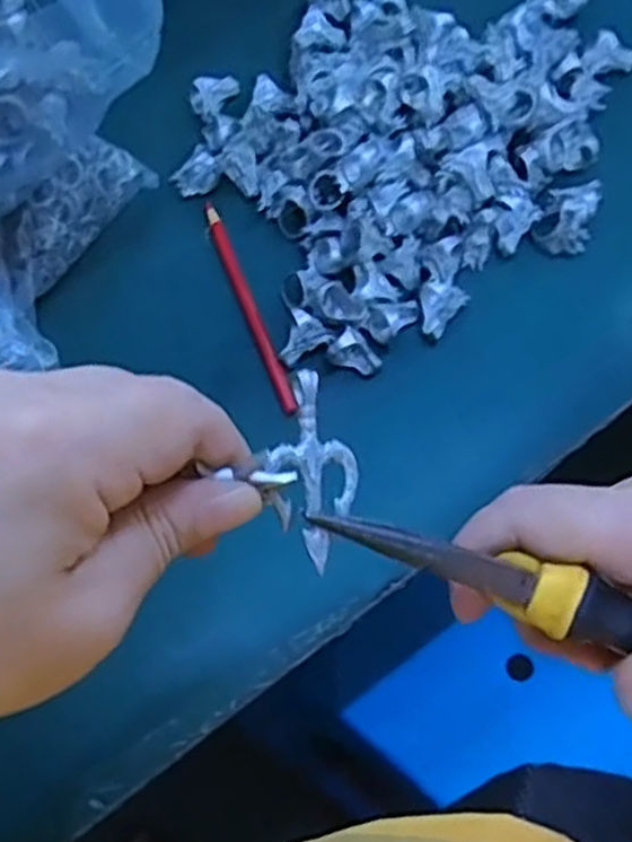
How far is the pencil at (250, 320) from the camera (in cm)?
59.5
